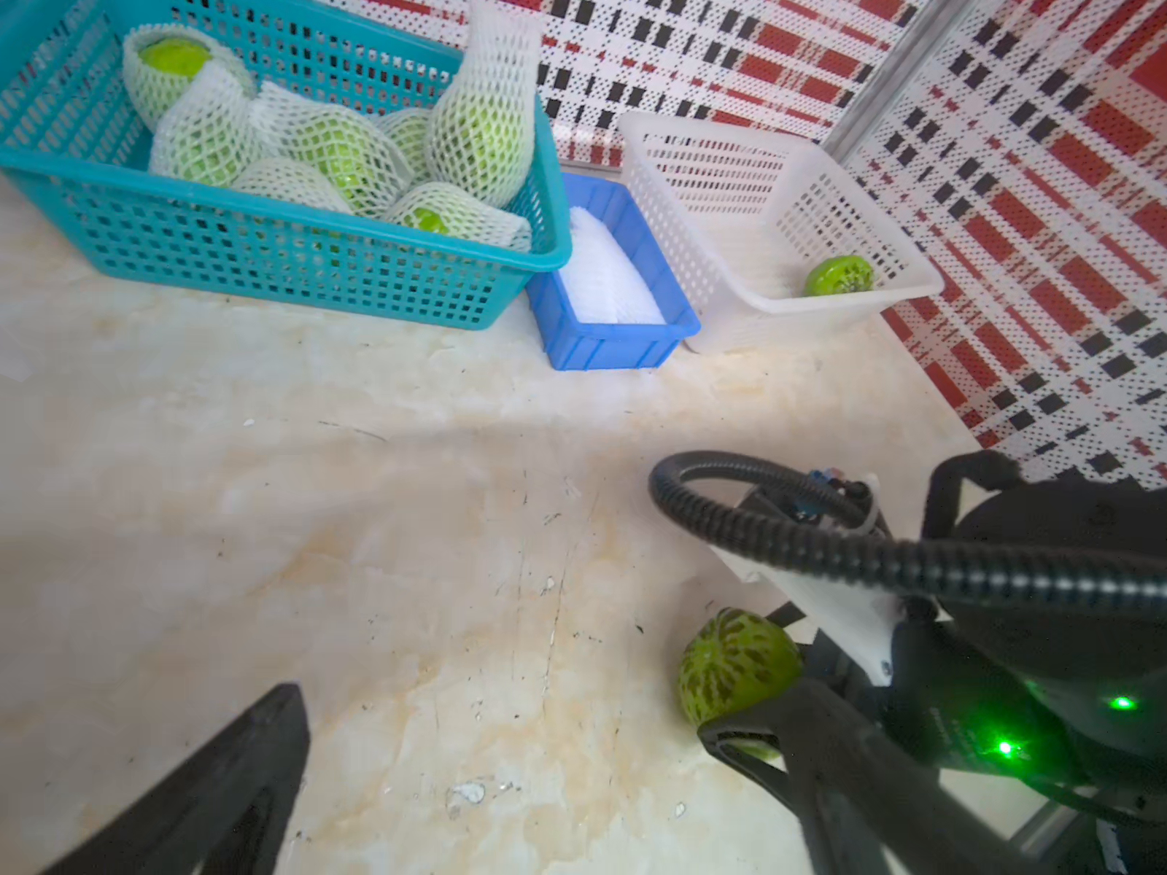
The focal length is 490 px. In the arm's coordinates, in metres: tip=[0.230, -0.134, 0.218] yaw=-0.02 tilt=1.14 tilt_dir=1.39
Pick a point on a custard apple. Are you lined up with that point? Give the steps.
Custard apple: at (737, 666)
Where the gripper would land if lowered vertically: (412, 782)
Gap right in the image ≈ 0.163 m
Gap up in the image ≈ 0.049 m
Image right, in the arm's axes = (cos(yaw), sin(yaw)) = (cos(-0.02), sin(-0.02)) = (1.000, -0.020)
Image up, in the arm's axes = (-sin(yaw), cos(yaw)) = (0.020, 1.000)
Move = gap right × image right + gap up × image up = 0.163 × (1.000, -0.020) + 0.049 × (0.020, 1.000) = (0.164, 0.046) m
Goal = tip + move = (0.230, -0.134) + (0.164, 0.046) = (0.394, -0.088) m
Distance to move = √(0.164² + 0.046²) = 0.170 m
Lined up (within 0.02 m)? 0.170 ≥ 0.02, so no
